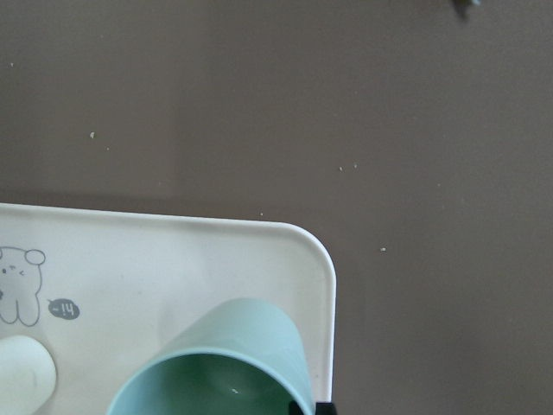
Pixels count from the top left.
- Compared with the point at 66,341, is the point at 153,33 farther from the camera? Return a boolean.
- False
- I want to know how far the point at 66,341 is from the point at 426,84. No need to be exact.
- About 0.31 m
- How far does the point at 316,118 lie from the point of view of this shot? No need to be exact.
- About 0.23 m
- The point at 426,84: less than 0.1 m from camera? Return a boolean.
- False
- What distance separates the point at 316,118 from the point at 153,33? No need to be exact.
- About 0.12 m
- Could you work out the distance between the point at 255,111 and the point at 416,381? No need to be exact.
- About 0.19 m
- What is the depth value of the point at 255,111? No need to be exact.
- About 0.24 m
